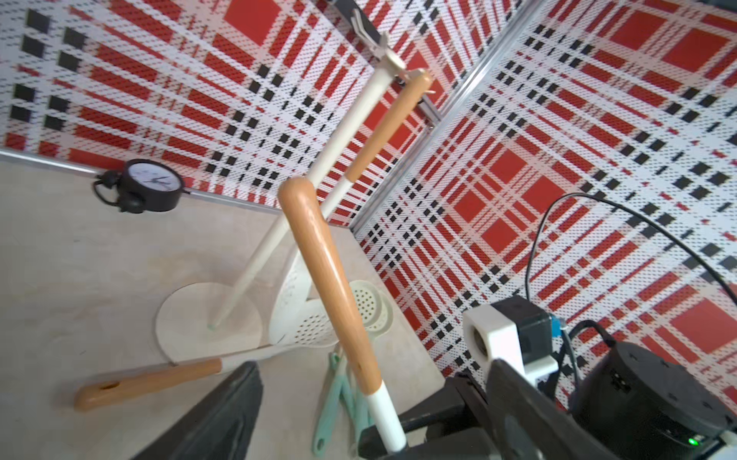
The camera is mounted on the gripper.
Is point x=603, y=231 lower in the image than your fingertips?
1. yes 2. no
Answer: 2
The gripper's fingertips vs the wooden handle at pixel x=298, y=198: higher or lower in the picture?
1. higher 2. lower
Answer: 2
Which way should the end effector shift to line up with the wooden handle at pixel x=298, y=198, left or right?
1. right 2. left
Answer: 2
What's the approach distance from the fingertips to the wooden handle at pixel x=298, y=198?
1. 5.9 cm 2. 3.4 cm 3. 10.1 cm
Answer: 1
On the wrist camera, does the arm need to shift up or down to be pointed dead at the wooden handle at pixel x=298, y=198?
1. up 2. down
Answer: 1
